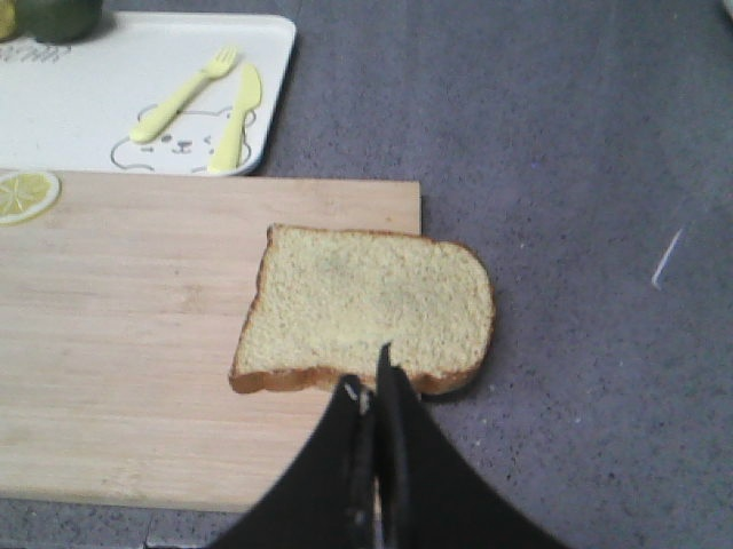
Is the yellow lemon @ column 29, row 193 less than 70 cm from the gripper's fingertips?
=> Yes.
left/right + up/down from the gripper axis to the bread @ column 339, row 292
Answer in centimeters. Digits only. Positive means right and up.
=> -1.9, -6.4
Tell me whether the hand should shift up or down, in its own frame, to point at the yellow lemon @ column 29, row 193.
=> down
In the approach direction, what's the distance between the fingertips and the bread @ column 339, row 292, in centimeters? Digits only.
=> 21.0
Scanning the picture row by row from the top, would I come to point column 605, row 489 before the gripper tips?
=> No.
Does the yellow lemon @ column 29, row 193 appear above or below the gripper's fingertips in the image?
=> Above.
